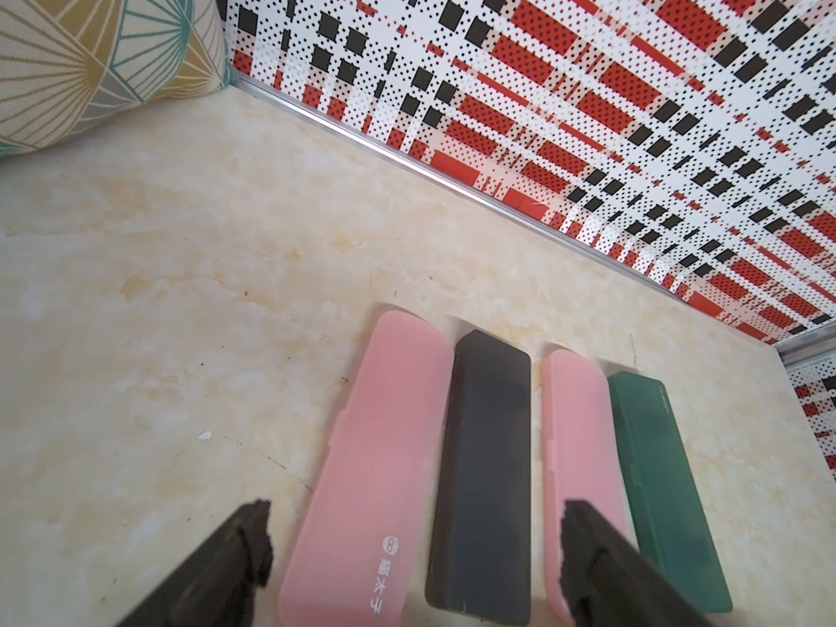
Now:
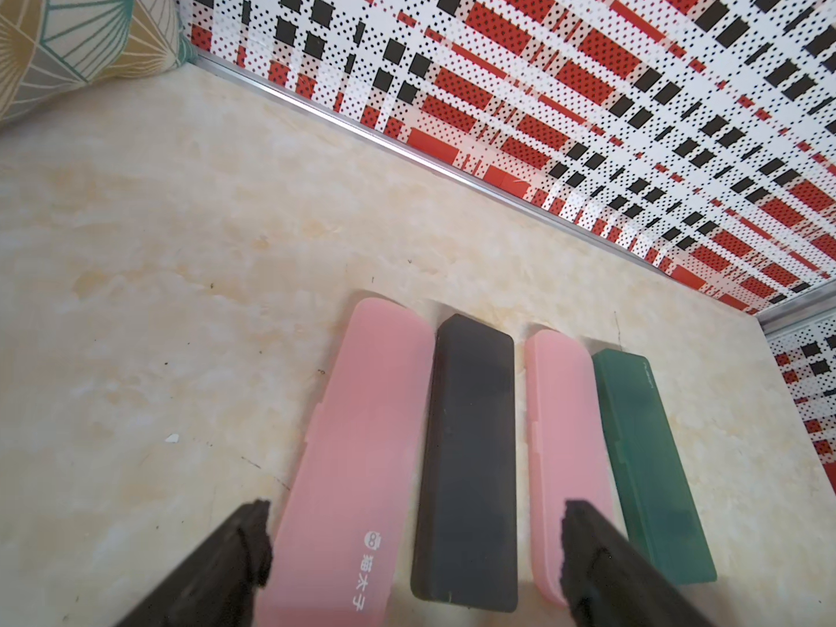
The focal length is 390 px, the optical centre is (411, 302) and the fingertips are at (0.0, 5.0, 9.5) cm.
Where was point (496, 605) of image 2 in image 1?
[508, 619]
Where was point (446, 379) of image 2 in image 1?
[465, 393]
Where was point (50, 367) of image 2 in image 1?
[97, 363]
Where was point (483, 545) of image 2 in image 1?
[497, 558]
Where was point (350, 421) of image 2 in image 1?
[371, 428]
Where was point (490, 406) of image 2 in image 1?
[506, 422]
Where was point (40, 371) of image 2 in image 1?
[88, 366]
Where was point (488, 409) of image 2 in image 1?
[504, 425]
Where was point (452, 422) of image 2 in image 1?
[469, 435]
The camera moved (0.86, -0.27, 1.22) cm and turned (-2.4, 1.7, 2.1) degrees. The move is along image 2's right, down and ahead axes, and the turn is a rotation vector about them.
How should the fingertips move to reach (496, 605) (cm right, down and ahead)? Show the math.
In image 1: (508, 619)
Lens distortion: small
Without the rotation = (508, 619) rotated by (2.4, -1.7, -2.1) degrees = (504, 587)
Shift in y = 587 - 605 = -18 px
Pixels from centre = 587 - 302 = 285 px
Depth = (focal length · move down - pixels from centre · move ahead) / shift = (390 · (-0.27) - 285 · 1.22) / (-18) = (-105.3 - 347.7) / (-18) = -453 / (-18) = 25.2 cm
Right of the camera ≈ 5.5 cm
Down from the camera ≈ 18.4 cm
Offset = (right, down, depth) - fingertips = (5.5, 18.4, 25.2) - (0.0, 5.0, 9.5) = (5.5, 13.4, 15.7) cm
Would closing now pinch that exact spot? no
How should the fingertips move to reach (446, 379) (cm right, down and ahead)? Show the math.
In image 1: (465, 393)
Lens distortion: small, but non-square pixels can throw off triangulation
Estimated depth ≈ 30.6 cm
Right of the camera ≈ 2.7 cm
Down from the camera ≈ 5.7 cm
Offset = (right, down, depth) - fingertips = (2.7, 5.7, 30.6) - (0.0, 5.0, 9.5) = (2.7, 0.7, 21.1) cm
Would closing now pinch that exact spot? no
